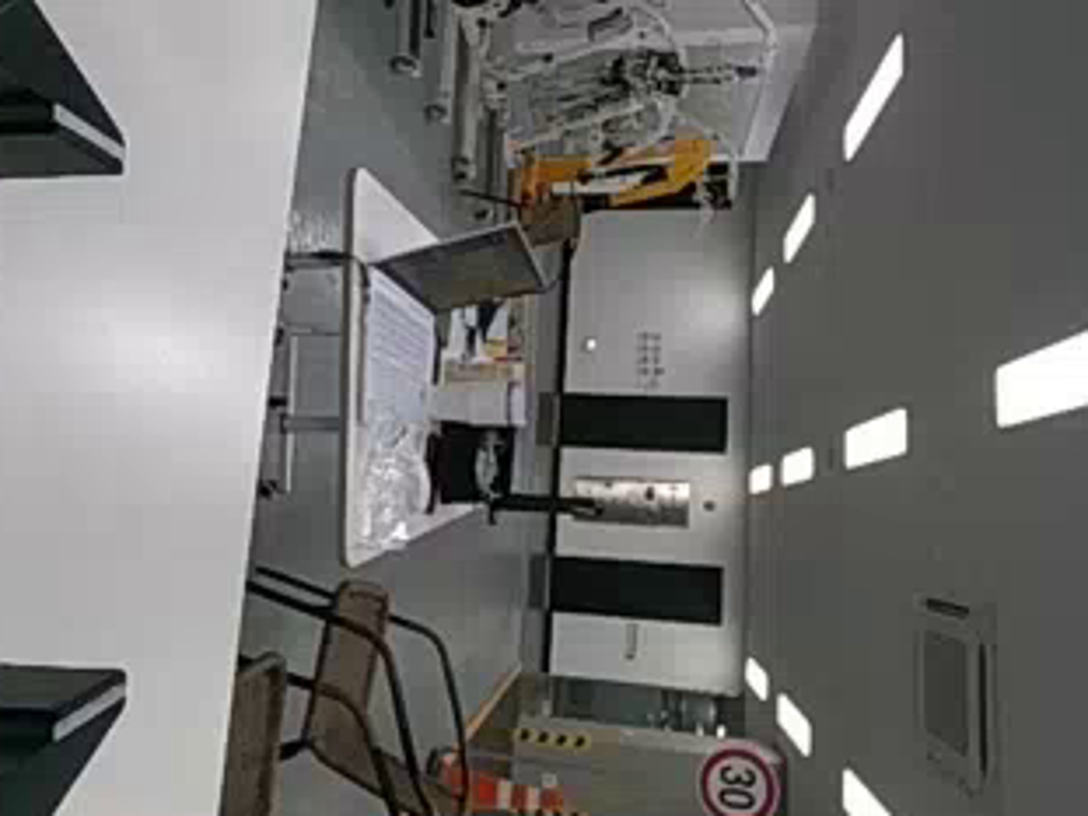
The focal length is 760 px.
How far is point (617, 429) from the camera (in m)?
10.860
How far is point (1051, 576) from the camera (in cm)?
290.7
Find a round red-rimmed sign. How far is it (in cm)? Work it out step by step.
Pixel: (739, 793)
Edges: (701, 786), (778, 786)
Size in pixels = 778 - 701 = 77 px
Real size ≈ 43.2 cm
Depth = focal length · real size / size in pixels = 760 · 43.2 / 77 = 426.4 cm
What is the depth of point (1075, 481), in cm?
278.0
